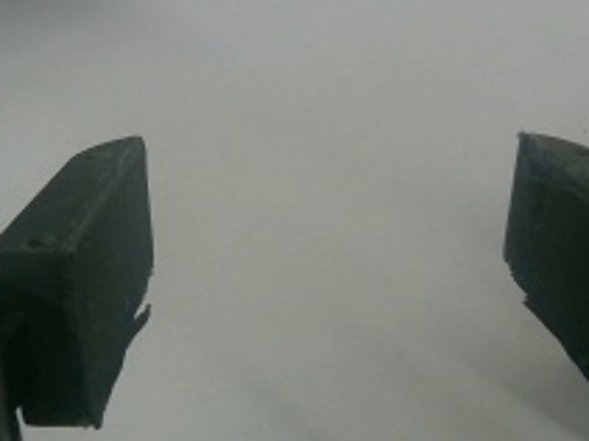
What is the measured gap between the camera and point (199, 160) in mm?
244

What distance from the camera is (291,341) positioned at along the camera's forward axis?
0.193m

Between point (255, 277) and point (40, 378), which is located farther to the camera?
point (255, 277)

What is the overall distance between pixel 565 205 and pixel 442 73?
0.187 m

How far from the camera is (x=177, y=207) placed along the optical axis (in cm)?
23.0

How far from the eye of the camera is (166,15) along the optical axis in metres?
0.309

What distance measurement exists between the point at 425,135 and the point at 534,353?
95 millimetres

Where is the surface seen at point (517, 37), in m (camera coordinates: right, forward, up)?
(0.102, 0.273, 0.084)

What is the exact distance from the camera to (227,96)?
26.7cm

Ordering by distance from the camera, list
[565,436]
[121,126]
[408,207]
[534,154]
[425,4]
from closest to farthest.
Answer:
[534,154] → [565,436] → [408,207] → [121,126] → [425,4]

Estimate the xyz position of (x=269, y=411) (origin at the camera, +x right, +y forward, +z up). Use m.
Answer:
(-0.007, 0.181, -0.056)

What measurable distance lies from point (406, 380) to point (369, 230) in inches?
2.20

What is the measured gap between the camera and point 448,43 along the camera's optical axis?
0.275 metres

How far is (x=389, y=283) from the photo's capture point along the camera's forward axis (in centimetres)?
20.3

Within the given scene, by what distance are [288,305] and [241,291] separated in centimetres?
1.7

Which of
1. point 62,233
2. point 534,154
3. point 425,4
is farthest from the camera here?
point 425,4

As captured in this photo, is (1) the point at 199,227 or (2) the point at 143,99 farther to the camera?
(2) the point at 143,99

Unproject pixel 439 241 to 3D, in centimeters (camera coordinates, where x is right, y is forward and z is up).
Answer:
(5.0, 21.1, -0.7)

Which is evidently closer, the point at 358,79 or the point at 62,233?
the point at 62,233

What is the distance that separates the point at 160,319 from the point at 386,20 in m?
0.179

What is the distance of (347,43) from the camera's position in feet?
0.925

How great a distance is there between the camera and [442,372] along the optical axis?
183 mm

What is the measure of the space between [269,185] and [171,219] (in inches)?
1.53
